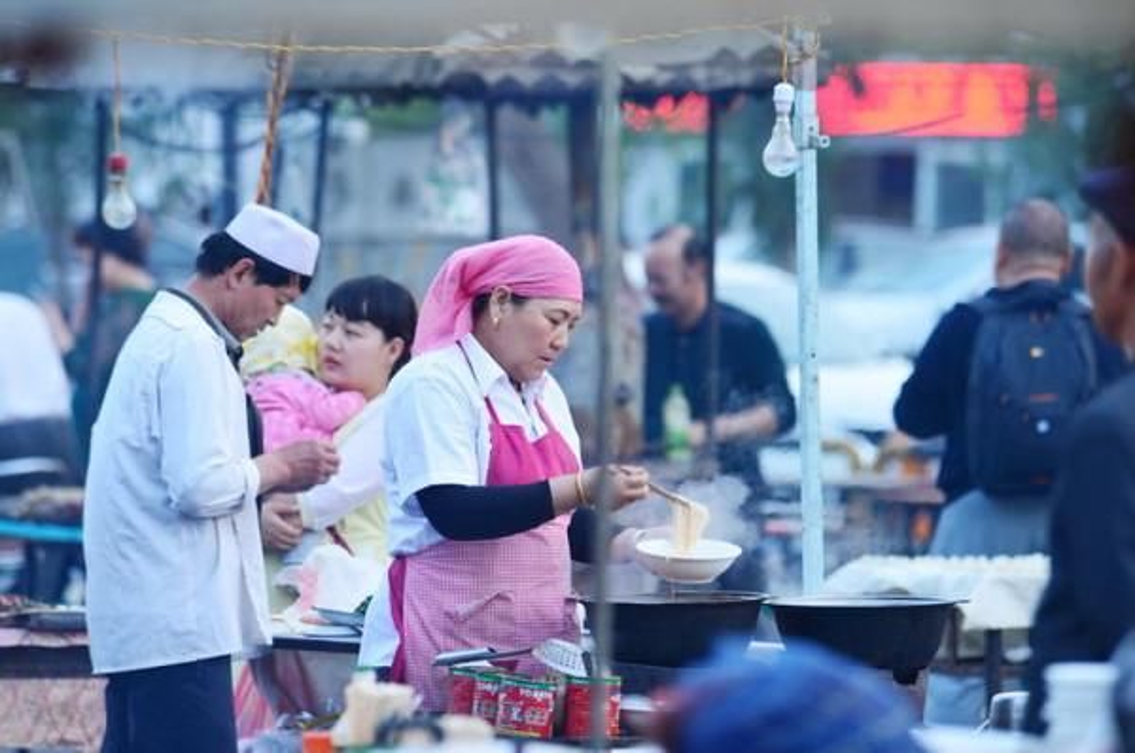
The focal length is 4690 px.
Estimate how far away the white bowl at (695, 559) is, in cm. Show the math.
Edges: (636, 554), (741, 554)
Real size: about 24.5 cm
Size in pixels = 741 - 636 = 105 px
Depth = focal length * real size / size in pixels = 4690 * 24.5 / 105 = 1094.3 cm
